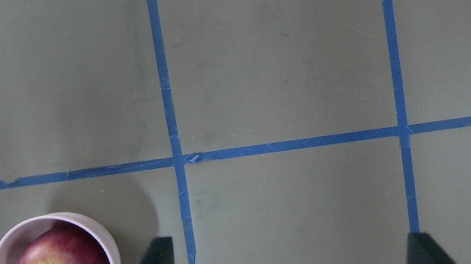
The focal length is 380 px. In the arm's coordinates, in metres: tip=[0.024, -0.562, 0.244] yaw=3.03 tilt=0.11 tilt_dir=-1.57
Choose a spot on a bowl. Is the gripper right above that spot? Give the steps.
Bowl: at (21, 236)
Spot straight below the gripper: (276, 162)
Gap right in the picture ~ -0.253 m
Gap up in the picture ~ -0.065 m
Picture right, in the arm's axes = (cos(yaw), sin(yaw)) = (cos(3.03), sin(3.03)) = (-0.994, 0.111)
Picture up, in the arm's axes = (-sin(yaw), cos(yaw)) = (-0.111, -0.994)
Move = gap right * picture right + gap up * picture up = -0.253 * (-0.994, 0.111) + (-0.065) * (-0.111, -0.994) = (0.259, 0.037) m
Target = tip + move = (0.024, -0.562) + (0.259, 0.037) = (0.283, -0.525) m
Distance to move = sqrt(0.259**2 + 0.037**2) = 0.262 m
Lined up (within 0.02 m)? 0.262 >= 0.02, so no
